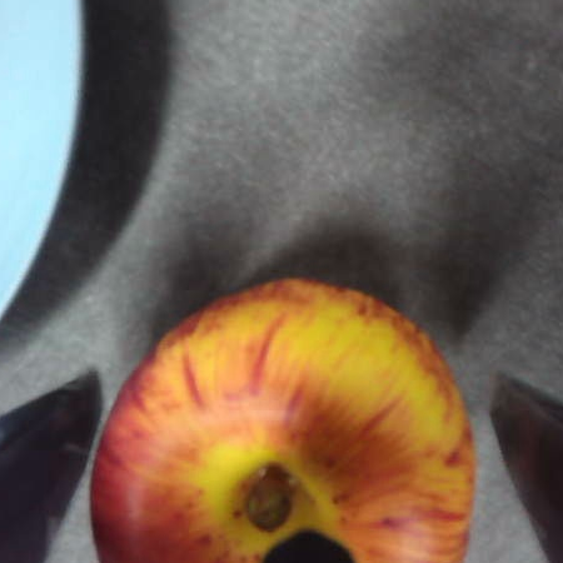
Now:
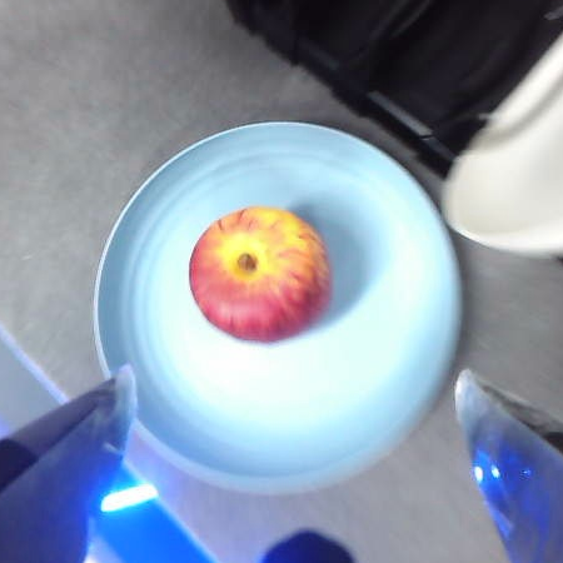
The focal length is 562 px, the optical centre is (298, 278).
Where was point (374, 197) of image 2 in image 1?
out of view
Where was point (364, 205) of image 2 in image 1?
out of view
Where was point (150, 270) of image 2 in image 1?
out of view
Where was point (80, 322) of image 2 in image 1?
out of view
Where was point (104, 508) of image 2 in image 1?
on the gripper
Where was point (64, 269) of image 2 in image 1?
out of view
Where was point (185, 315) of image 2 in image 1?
out of view
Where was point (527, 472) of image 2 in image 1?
on the gripper
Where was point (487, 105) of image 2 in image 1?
out of view
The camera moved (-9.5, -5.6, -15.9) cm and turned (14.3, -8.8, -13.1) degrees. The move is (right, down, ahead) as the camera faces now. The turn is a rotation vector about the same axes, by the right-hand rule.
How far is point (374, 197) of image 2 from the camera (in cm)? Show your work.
In image 1: out of view, so can't triangulate
Depth by eye ≈ 31.6 cm
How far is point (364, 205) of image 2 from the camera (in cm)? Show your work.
In image 1: out of view, so can't triangulate
Depth by eye ≈ 31.9 cm
